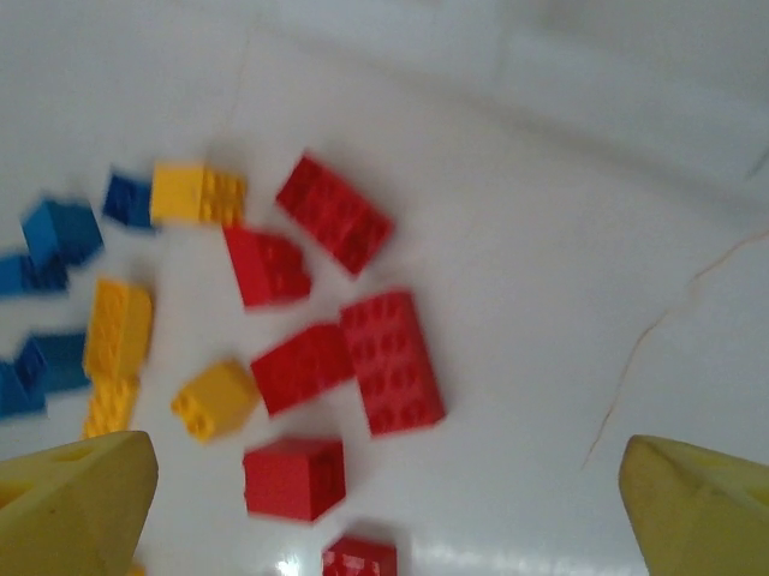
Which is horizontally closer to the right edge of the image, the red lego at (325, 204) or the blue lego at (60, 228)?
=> the red lego
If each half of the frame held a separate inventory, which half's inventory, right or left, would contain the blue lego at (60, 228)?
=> left
